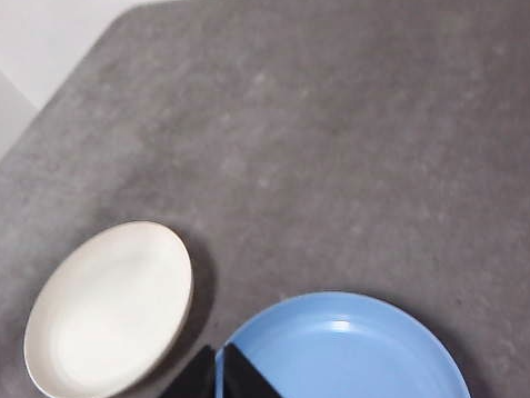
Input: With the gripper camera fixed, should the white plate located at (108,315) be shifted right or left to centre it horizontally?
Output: right
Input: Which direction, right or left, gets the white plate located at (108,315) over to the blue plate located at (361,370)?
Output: right
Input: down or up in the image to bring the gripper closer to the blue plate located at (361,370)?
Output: down
